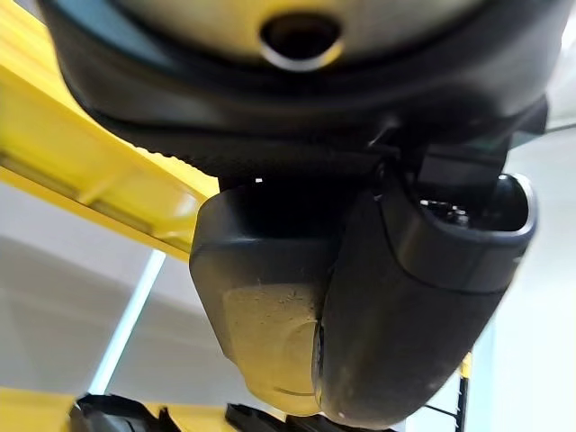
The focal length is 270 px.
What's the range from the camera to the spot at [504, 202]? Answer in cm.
Looks like 6.2 centimetres.
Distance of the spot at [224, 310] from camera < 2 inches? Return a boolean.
false
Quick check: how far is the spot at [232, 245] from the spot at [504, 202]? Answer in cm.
Somewhere around 6.8 centimetres.
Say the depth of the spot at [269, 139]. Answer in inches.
Its depth is about 2.4 inches.
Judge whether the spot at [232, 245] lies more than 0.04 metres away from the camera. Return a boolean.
true
